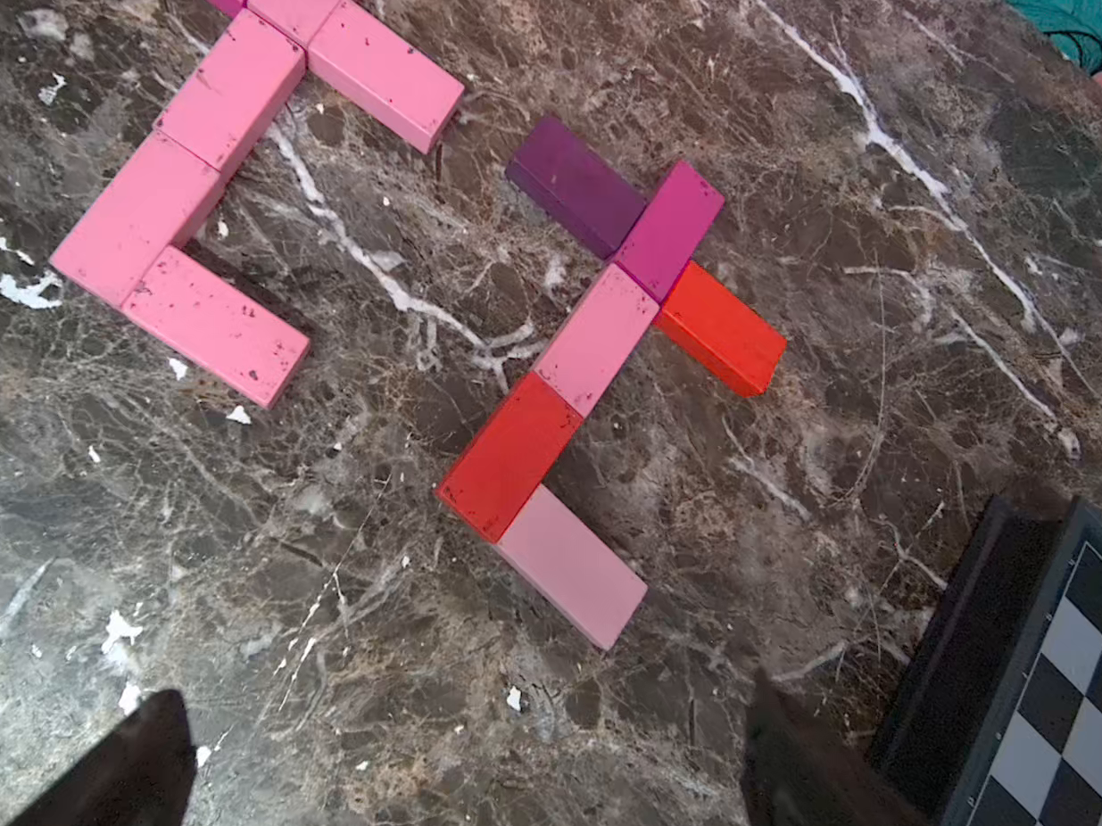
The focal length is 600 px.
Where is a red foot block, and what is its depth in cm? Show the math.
Location: (498, 474)
Edges: (464, 518), (559, 396)
Apparent size = sqrt((559 - 464)^2 + (518 - 396)^2) = 155 px
Real size: about 6.0 cm
Distance from the camera = focal length * real size / apparent size = 600 * 6.0 / 155 = 23.2 cm
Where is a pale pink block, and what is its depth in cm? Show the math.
Location: (230, 335)
Edges: (143, 277), (290, 376)
Apparent size = sqrt((290 - 143)^2 + (376 - 277)^2) = 177 px
Real size: about 6.2 cm
Distance from the camera = focal length * real size / apparent size = 600 * 6.2 / 177 = 21.0 cm
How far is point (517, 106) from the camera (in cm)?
28.1
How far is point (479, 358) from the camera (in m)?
0.258
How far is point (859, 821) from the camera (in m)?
0.068
